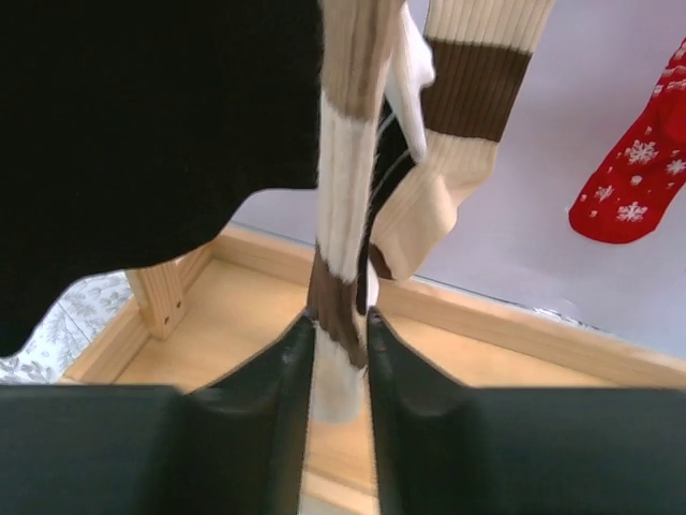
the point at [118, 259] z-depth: 25.6 centimetres
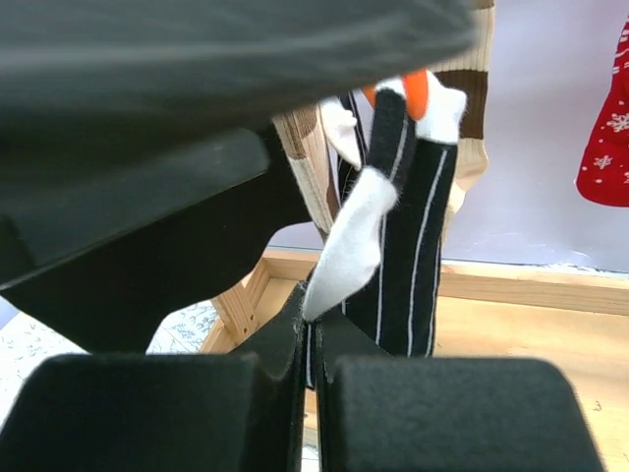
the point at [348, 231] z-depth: 10.1 centimetres
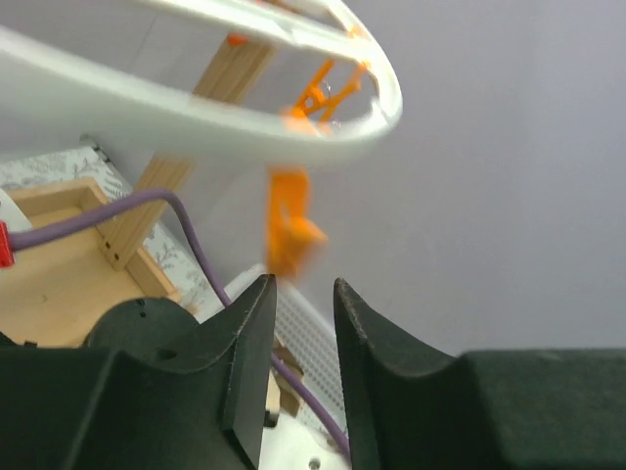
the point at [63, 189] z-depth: 54.8 centimetres
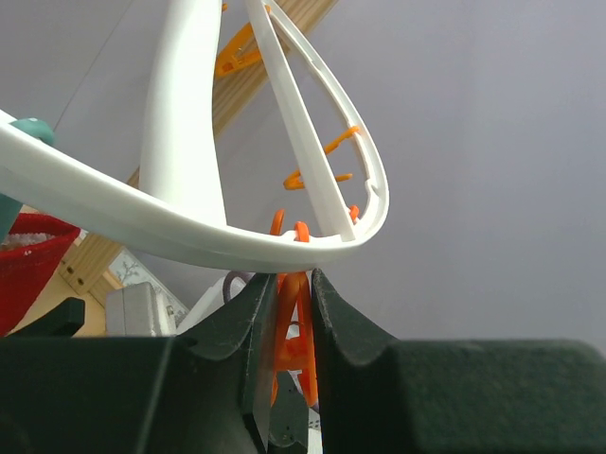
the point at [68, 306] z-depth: 22.4 centimetres
